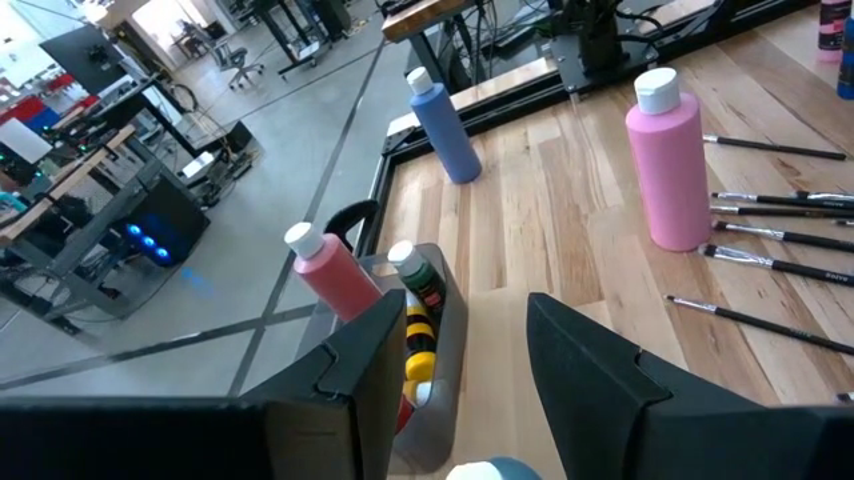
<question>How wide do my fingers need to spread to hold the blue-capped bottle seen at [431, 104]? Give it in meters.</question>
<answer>0.046</answer>
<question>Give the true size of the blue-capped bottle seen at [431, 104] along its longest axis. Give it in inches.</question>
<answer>6.6</answer>
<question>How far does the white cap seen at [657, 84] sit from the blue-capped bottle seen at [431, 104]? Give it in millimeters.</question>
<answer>302</answer>
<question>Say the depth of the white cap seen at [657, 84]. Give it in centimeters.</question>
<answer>30.0</answer>
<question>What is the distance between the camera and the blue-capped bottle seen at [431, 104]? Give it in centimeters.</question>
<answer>54.9</answer>
